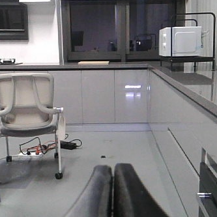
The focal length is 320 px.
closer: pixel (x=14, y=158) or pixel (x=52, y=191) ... pixel (x=52, y=191)
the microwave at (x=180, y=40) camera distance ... 2.7 metres
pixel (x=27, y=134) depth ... 2.6 metres
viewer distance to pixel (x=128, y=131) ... 4.0 metres
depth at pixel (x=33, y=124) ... 2.6 metres
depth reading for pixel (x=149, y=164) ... 2.9 metres
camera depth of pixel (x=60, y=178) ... 2.6 metres
